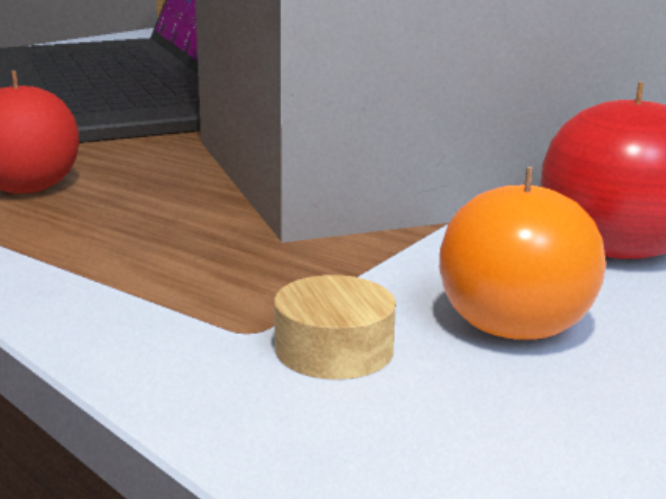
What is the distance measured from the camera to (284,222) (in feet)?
1.619

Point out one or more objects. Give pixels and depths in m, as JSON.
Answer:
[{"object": "cylinder", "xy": [334, 326], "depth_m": 0.359}]

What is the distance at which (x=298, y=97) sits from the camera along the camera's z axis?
0.471 meters

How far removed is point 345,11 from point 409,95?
5.7 centimetres

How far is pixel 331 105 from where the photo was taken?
0.478 m

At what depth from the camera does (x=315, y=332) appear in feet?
1.184

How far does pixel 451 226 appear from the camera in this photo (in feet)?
1.292

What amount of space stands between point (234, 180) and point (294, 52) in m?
0.140

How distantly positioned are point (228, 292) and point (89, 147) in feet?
0.875

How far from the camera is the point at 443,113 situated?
0.502 m

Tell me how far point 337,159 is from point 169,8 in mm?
546

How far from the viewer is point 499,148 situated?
0.521 m

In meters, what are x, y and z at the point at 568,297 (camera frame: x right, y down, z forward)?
(0.091, 0.018, 0.372)

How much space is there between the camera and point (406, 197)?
513mm

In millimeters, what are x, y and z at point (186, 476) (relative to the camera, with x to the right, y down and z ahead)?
(-48, 75, 308)
